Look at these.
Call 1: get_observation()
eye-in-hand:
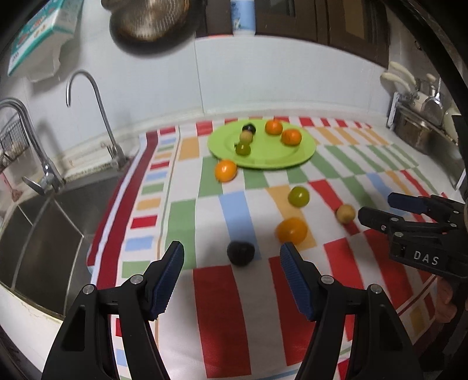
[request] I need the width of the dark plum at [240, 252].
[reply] 27 millimetres
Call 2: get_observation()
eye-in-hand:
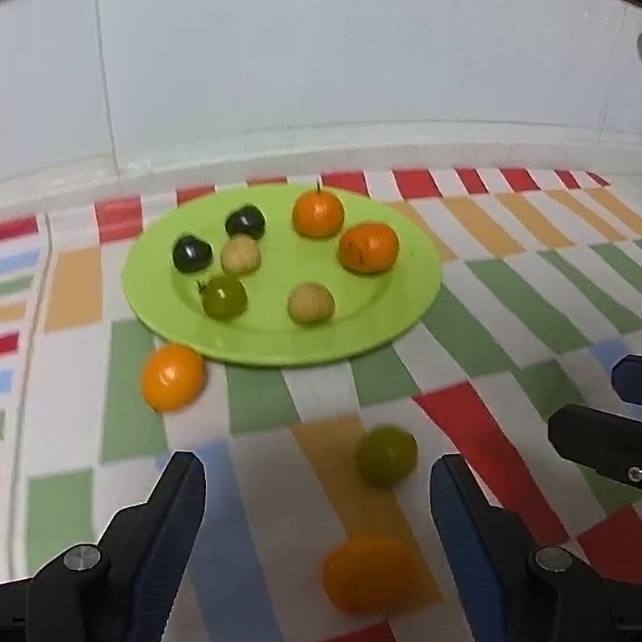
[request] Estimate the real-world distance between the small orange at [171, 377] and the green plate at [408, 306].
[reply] 148 millimetres
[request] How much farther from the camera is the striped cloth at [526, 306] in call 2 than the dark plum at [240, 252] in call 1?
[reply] 166 millimetres
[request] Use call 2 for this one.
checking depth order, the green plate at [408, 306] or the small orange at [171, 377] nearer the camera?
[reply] the small orange
